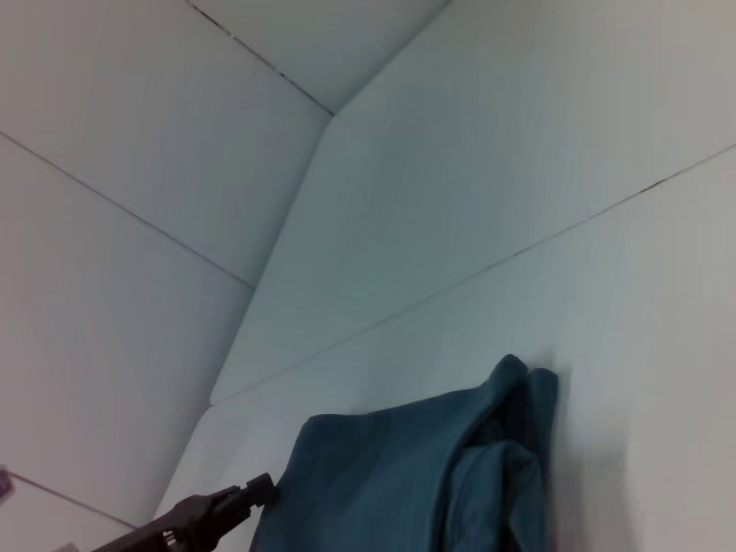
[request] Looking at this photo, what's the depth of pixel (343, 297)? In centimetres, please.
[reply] Its depth is about 76.3 cm.
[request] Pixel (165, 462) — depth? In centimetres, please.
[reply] Its depth is about 94.8 cm.
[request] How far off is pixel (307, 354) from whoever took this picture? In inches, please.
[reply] 29.8 in, roughly.
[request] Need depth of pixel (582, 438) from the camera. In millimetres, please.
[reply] 368 mm from the camera.
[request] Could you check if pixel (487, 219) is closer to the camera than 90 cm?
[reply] Yes.
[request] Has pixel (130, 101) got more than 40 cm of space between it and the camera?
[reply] Yes.
